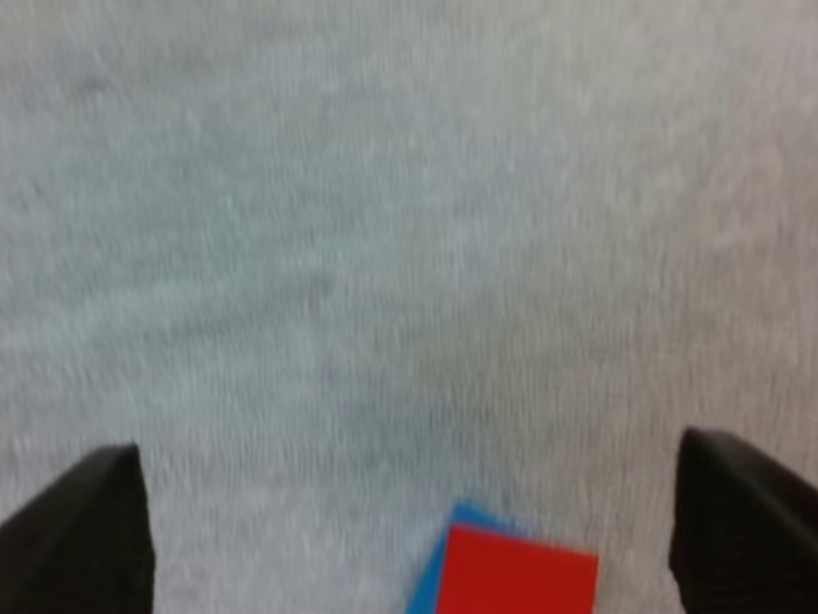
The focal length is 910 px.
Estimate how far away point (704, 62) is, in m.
0.351
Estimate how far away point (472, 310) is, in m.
0.334
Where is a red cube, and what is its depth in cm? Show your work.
Location: (514, 604)
Edge pixels: (442, 588), (592, 609)
Size in pixels = √((592 − 442)² + (609 − 588)²) = 151 px
True size ≈ 3.8 cm
Distance from the camera = focal length × true size / size in pixels = 910 × 3.8 / 151 = 22.9 cm
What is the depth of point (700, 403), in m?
0.320
